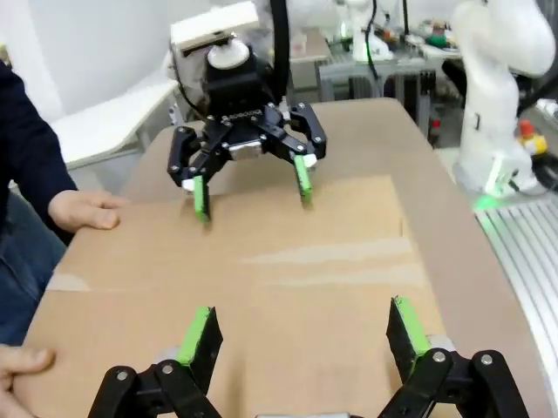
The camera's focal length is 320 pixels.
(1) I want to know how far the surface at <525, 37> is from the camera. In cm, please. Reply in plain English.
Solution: The depth of the surface at <525, 37> is 32.6 cm.
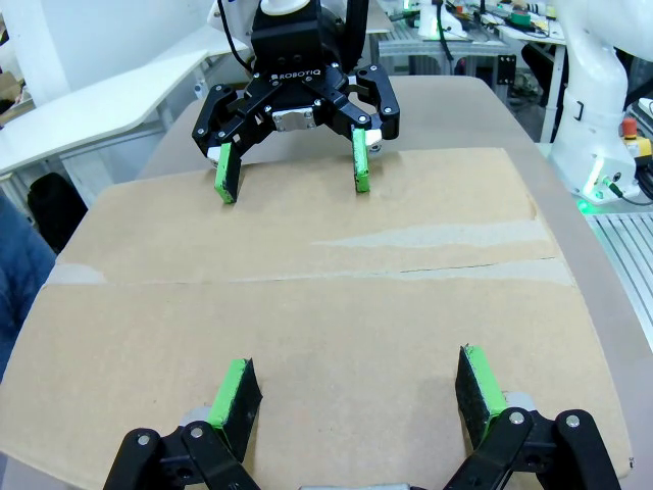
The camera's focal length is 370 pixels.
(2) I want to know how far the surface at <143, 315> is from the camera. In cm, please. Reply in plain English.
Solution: The depth of the surface at <143, 315> is 19.0 cm.
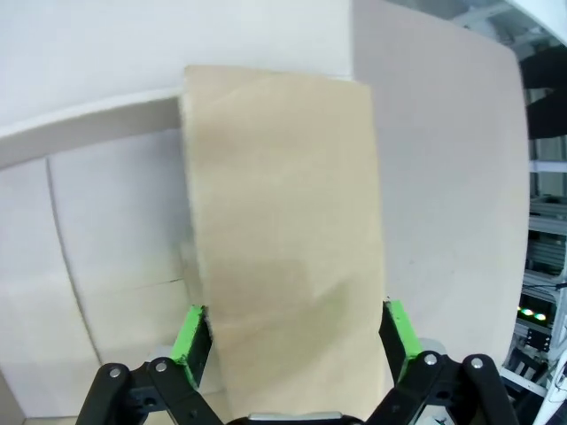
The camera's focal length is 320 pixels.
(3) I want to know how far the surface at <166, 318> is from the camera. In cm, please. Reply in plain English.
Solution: The depth of the surface at <166, 318> is 25.6 cm.
